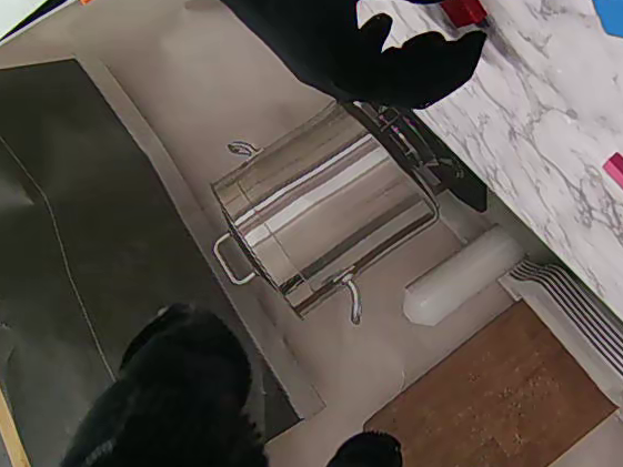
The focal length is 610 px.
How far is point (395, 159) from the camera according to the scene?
0.844 metres

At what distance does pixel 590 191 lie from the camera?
40.9cm

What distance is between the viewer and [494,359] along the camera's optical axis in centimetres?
67.3

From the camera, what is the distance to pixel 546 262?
0.694m

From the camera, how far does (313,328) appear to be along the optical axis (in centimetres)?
77.1

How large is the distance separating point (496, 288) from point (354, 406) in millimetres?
219

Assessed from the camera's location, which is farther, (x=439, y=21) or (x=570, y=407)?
(x=570, y=407)

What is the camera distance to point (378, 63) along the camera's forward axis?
366mm

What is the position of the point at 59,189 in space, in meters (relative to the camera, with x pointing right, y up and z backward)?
(-0.368, 0.066, -0.991)

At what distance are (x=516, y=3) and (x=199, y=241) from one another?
2.120ft

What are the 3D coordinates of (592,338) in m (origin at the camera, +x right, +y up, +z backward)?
(0.316, -0.119, -0.638)

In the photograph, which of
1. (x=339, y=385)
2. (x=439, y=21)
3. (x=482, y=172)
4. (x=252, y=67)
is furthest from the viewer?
(x=252, y=67)

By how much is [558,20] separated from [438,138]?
54.4 centimetres

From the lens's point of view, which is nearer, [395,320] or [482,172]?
[482,172]

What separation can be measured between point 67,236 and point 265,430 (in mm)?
427

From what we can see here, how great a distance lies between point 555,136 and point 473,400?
37.4 centimetres

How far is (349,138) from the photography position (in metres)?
0.895

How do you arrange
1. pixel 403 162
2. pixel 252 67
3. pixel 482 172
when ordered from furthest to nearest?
pixel 252 67 → pixel 403 162 → pixel 482 172

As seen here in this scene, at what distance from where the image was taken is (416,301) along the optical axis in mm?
731

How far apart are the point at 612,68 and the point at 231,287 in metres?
0.637

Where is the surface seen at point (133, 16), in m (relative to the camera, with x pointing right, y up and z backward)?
(-0.291, 0.368, -1.097)

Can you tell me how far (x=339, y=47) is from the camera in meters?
0.355

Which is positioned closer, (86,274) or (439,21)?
(439,21)
